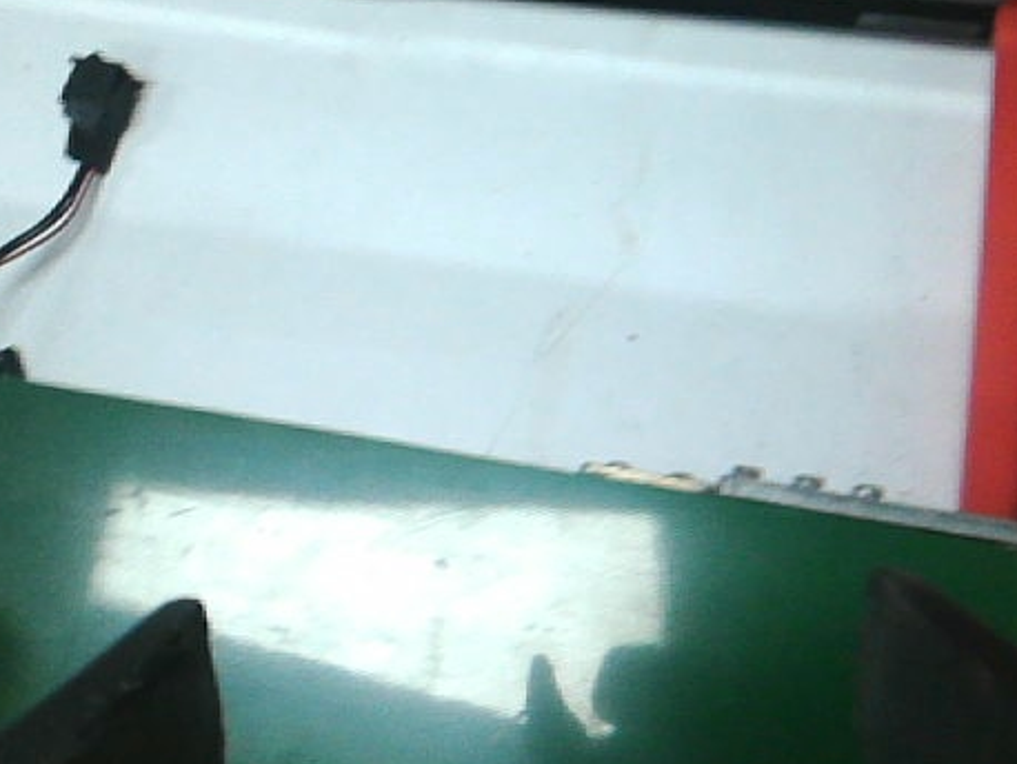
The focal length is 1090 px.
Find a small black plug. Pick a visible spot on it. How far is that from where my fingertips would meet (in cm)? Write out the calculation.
Where the fingertips would meet: at (553, 672), depth ≈ 11.7 cm
Small black plug: at (101, 92), depth ≈ 37.5 cm
Forward = object depth - fingertip depth = 37.5 - 11.7 = 25.8 cm
Right of the fingertips ≈ -14.7 cm
Down from the fingertips ≈ -12.7 cm
Straight-line distance = sqrt(forward^2 + right^2 + down^2) = sqrt(25.8^2 + (-14.7)^2 + (-12.7)^2) = 32.3 cm
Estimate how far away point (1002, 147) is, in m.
0.312
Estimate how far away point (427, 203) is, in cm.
36.2
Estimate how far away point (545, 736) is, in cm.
24.5
